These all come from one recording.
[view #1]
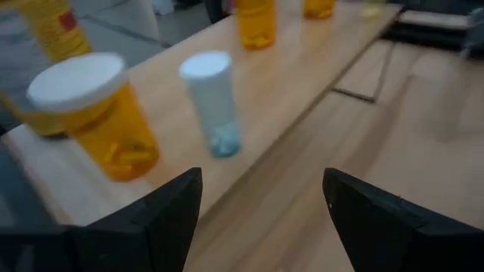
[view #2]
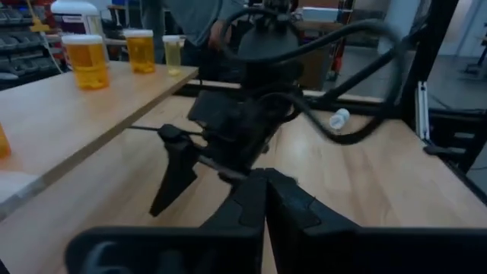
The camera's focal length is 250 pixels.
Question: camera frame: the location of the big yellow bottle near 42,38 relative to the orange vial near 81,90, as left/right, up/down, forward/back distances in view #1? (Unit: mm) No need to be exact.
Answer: Left by 49 millimetres / up by 39 millimetres / forward by 37 millimetres.

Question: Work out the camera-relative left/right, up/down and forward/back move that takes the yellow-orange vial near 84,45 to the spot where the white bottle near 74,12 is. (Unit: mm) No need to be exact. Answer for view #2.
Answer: Left by 56 millimetres / up by 75 millimetres / forward by 64 millimetres.

